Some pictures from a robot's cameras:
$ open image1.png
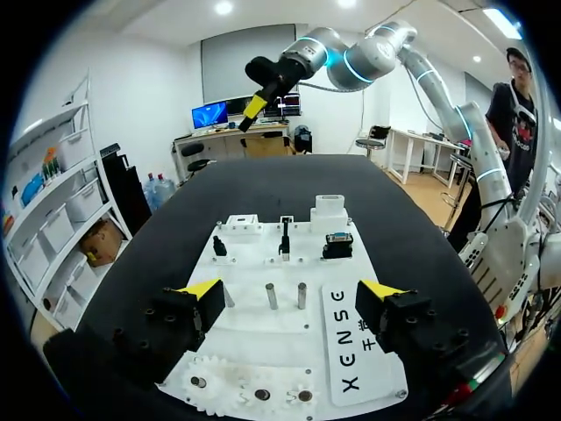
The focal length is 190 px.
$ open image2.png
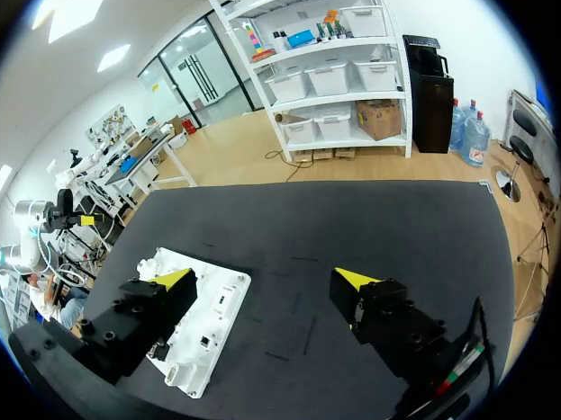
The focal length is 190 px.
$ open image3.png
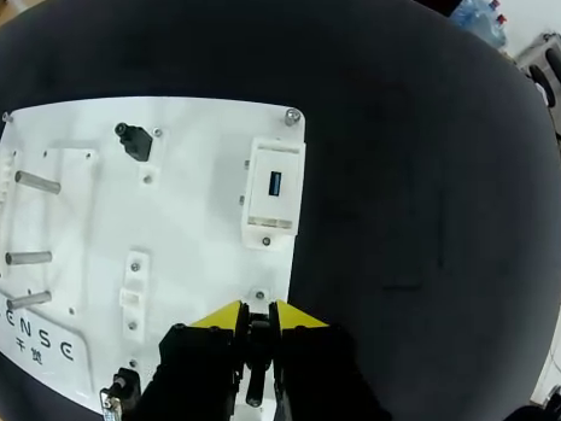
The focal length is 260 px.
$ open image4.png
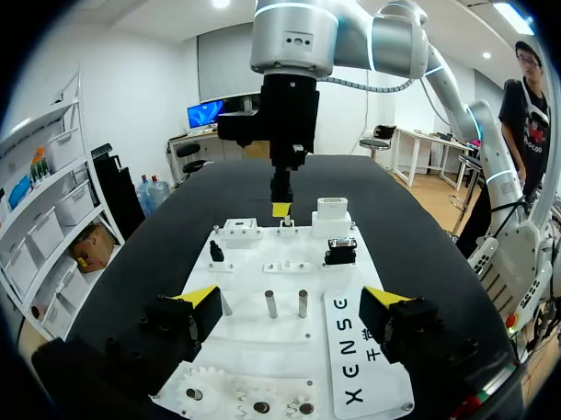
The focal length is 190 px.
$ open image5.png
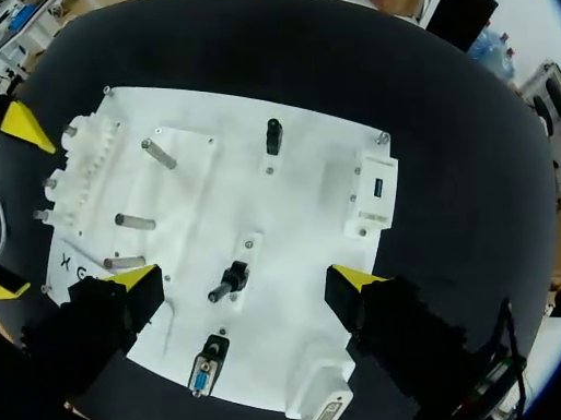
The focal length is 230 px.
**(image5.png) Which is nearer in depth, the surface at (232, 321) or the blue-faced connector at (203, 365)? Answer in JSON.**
{"estimate": "blue-faced connector at (203, 365)"}

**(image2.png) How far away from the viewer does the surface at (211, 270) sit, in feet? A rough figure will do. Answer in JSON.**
{"estimate_ft": 1}

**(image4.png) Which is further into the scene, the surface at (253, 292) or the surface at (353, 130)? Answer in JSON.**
{"estimate": "surface at (353, 130)"}

